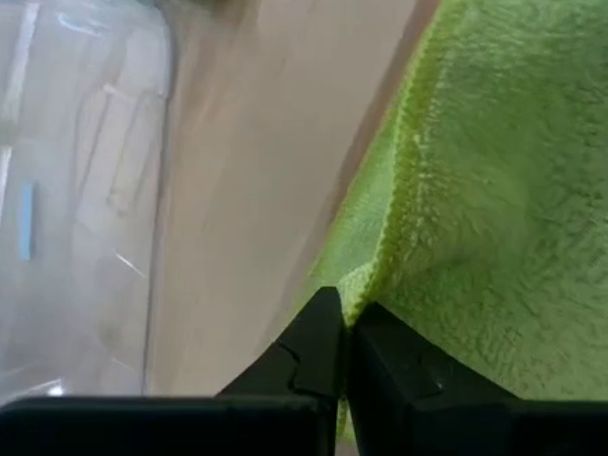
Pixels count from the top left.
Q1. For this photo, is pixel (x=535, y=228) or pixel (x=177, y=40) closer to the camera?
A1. pixel (x=535, y=228)

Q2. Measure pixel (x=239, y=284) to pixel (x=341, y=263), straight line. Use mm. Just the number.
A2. 42

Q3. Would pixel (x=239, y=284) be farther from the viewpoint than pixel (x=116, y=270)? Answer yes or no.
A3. No.

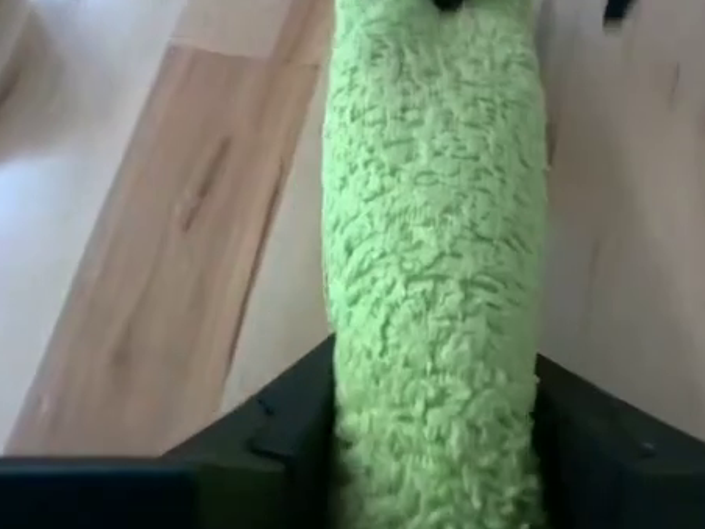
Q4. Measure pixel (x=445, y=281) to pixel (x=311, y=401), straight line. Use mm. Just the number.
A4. 26

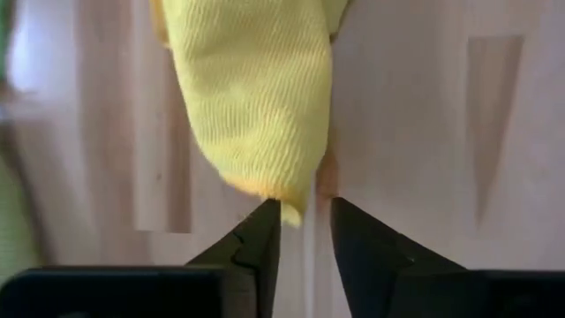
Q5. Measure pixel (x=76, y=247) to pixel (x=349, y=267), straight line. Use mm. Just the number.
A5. 225

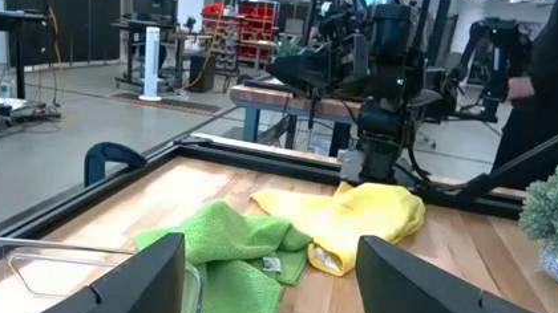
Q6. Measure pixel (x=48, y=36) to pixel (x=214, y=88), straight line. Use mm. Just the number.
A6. 1912

